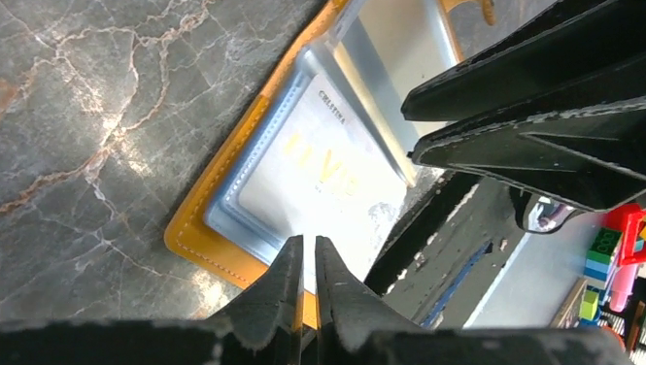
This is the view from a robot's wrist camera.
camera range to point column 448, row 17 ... 8 inches
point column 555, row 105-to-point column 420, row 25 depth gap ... 2 inches
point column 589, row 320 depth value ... 28 inches
